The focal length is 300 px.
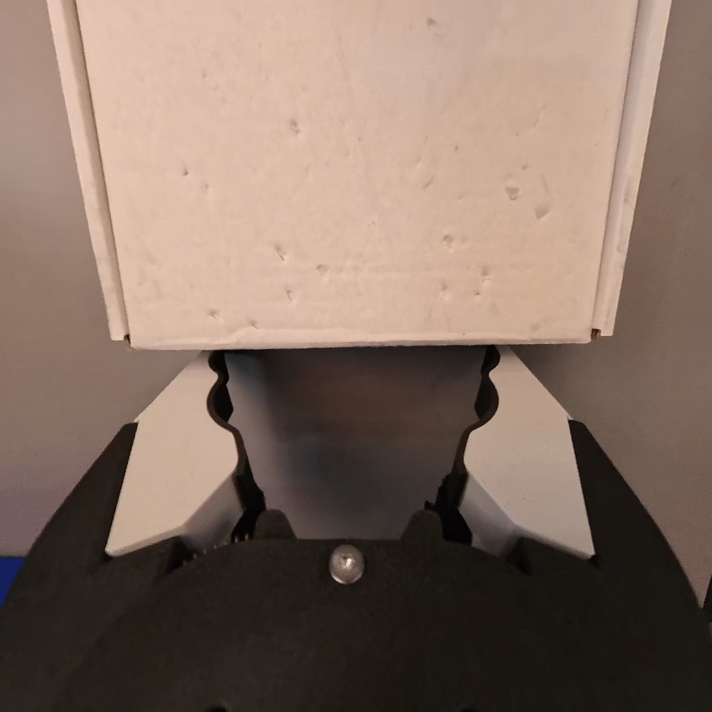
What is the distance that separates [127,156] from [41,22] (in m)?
0.111

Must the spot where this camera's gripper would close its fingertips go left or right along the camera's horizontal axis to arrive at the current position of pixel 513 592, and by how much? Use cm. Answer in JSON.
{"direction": "right", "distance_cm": 2.5}

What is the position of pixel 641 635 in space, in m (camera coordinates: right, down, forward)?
(0.043, 0.042, 0.045)

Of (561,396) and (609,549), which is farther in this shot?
(561,396)

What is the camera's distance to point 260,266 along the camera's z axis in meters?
0.090

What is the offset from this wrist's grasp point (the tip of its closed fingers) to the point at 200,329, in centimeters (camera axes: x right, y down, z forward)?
(-4.8, 0.6, -5.9)

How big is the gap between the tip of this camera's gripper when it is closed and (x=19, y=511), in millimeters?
214

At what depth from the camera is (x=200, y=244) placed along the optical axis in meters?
0.089

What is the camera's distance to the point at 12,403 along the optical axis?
15.5 cm

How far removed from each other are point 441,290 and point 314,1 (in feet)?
0.265

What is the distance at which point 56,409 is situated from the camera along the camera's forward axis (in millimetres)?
156

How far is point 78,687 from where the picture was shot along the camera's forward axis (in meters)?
0.039

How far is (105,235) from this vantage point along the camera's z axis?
8.8 cm

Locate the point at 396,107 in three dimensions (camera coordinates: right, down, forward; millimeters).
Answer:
(11, -67, 81)

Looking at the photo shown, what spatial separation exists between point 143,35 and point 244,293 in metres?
0.069

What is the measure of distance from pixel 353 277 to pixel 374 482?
11.8 cm

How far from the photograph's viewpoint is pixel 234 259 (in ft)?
0.294

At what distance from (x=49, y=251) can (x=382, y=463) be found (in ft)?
0.630

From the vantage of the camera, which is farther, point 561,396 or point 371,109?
point 561,396

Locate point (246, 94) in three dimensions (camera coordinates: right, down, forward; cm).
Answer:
(-3.0, -7.1, 8.1)

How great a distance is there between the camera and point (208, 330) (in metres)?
0.094

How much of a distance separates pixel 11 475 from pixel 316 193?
22.3 centimetres

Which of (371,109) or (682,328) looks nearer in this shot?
(371,109)

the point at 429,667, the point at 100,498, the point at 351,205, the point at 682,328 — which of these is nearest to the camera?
the point at 429,667

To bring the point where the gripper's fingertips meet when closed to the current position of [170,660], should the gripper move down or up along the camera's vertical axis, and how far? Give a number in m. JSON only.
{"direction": "down", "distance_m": 0.056}

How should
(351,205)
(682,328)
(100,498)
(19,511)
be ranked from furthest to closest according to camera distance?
(19,511)
(682,328)
(351,205)
(100,498)

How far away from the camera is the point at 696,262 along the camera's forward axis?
13.9 centimetres
